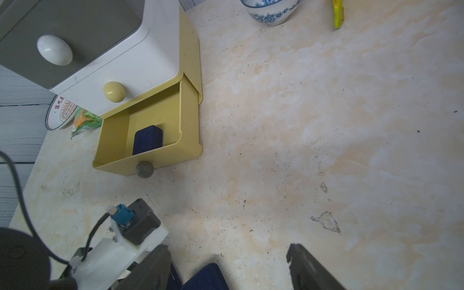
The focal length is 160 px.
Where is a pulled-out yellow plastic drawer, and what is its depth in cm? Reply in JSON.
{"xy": [168, 110], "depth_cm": 34.4}
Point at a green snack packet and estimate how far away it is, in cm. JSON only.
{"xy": [87, 121], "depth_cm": 39.8}
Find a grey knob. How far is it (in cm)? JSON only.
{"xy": [144, 168], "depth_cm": 27.1}
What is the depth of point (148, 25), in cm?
20.9
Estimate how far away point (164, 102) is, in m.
0.36
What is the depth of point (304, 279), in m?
0.07
